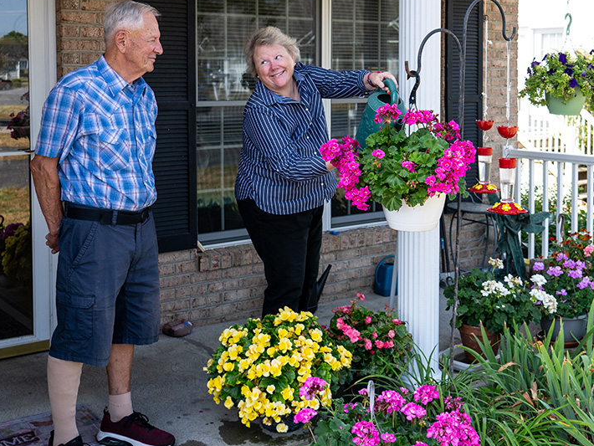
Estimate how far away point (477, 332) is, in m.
3.689
